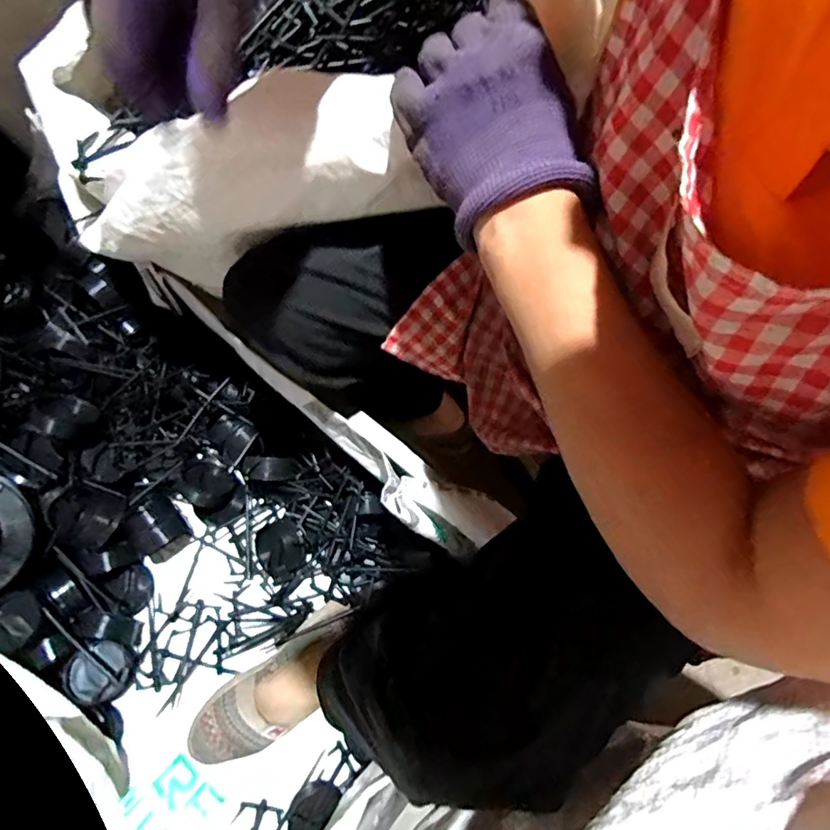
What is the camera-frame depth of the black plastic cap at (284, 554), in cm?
64.7
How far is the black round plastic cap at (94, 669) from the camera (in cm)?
60.1
